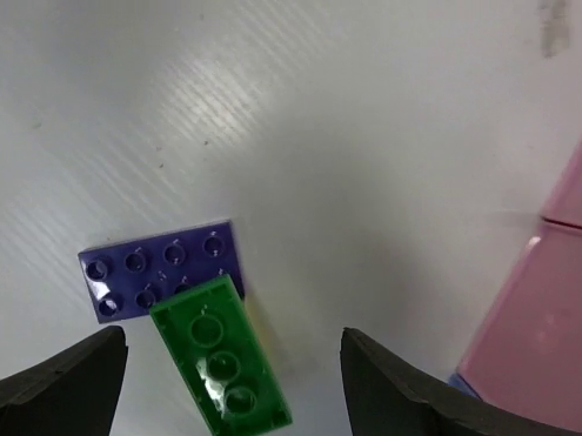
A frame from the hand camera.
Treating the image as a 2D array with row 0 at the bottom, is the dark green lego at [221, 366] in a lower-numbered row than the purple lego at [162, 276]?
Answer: yes
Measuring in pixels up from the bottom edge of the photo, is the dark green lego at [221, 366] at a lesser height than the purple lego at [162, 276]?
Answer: yes
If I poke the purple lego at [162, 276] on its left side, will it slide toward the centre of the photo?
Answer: yes
